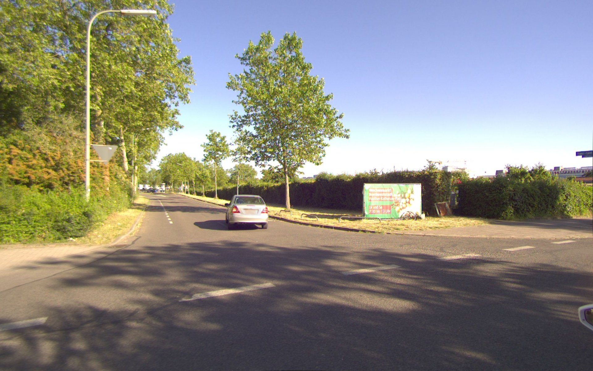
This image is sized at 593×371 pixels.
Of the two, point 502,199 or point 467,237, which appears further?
point 502,199

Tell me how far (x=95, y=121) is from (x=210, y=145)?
27.2 meters

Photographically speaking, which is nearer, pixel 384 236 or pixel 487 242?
pixel 487 242

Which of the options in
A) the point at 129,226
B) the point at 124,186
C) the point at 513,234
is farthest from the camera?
the point at 124,186

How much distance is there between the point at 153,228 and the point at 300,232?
6.09m

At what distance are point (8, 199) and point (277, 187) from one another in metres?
30.3

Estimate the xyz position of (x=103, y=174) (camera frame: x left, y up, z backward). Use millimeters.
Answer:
(10655, 688, -16546)

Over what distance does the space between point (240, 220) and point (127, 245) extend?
3.92 metres

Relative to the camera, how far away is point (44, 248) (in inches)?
325

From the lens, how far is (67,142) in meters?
13.6

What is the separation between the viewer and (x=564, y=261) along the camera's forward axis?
263 inches

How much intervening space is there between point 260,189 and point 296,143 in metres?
25.1

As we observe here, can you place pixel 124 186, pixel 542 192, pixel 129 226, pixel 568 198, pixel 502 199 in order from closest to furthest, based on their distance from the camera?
pixel 129 226, pixel 502 199, pixel 542 192, pixel 568 198, pixel 124 186

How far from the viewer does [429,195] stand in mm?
17820

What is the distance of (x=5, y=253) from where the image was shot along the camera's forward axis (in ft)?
24.2

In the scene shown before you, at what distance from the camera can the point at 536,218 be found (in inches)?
616

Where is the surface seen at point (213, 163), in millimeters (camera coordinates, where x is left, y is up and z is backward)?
(12812, 3519, -45829)

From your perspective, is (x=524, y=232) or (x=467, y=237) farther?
(x=524, y=232)

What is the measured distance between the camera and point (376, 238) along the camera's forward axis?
10284mm

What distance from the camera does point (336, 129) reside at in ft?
72.1

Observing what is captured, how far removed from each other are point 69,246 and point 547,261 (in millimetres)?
12097

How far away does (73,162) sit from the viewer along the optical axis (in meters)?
14.3

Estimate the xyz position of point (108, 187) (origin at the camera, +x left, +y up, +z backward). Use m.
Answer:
(10.81, 0.01, -17.24)
